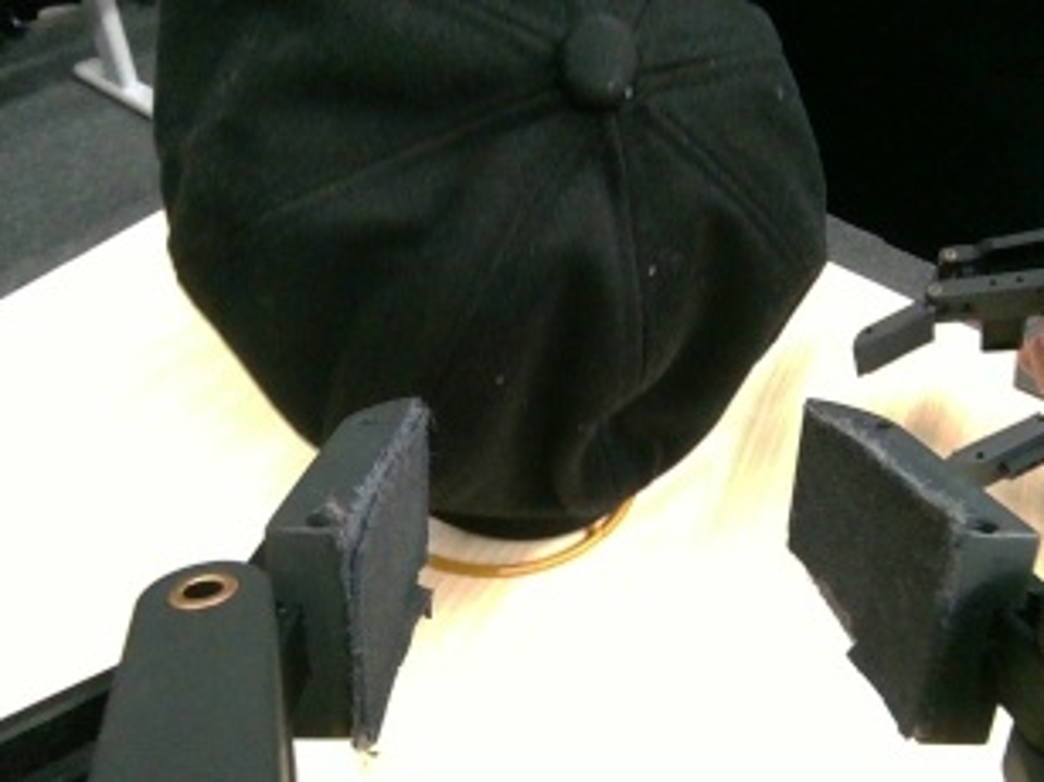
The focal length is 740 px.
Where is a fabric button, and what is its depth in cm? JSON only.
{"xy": [600, 56], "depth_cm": 16.3}
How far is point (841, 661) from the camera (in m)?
0.336
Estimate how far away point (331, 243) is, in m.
0.182
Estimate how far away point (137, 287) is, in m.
0.417
